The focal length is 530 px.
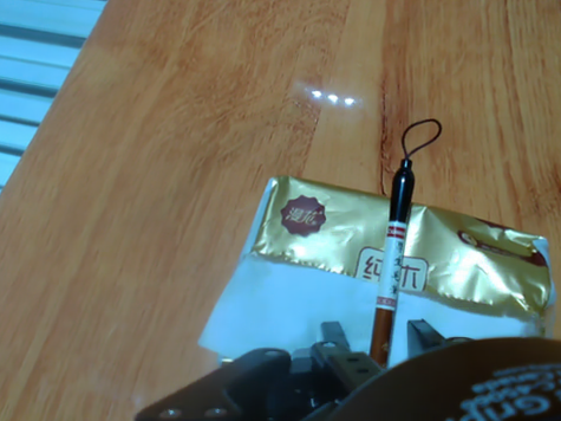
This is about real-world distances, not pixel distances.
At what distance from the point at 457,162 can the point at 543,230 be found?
0.056 meters

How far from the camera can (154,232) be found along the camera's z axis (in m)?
0.290

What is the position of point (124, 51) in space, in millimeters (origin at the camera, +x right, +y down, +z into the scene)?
(-102, -104, 353)

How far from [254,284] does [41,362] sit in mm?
124

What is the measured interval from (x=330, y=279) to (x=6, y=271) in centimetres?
18.0

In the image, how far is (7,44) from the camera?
1.209 ft

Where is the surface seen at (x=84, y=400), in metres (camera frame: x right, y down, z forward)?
(-0.092, 0.089, 0.253)

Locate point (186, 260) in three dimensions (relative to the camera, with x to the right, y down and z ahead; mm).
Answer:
(-50, 26, 281)

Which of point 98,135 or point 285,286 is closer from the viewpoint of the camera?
point 285,286

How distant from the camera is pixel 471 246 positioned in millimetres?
216

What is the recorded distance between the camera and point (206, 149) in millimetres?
313

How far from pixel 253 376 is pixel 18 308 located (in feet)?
0.659

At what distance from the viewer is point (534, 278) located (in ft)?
0.682

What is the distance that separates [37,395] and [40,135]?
6.08 inches

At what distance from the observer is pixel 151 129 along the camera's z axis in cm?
32.2

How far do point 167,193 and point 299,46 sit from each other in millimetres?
129

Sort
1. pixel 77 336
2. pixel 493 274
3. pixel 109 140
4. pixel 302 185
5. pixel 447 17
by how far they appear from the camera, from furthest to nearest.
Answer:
pixel 447 17 > pixel 109 140 > pixel 77 336 > pixel 302 185 > pixel 493 274

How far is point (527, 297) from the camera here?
20.4 centimetres

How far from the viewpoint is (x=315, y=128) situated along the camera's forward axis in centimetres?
31.3

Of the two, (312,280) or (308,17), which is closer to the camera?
(312,280)

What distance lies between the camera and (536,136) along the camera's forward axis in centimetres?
29.9

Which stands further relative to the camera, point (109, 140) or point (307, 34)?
point (307, 34)

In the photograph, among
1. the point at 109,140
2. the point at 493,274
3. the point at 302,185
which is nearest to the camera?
the point at 493,274
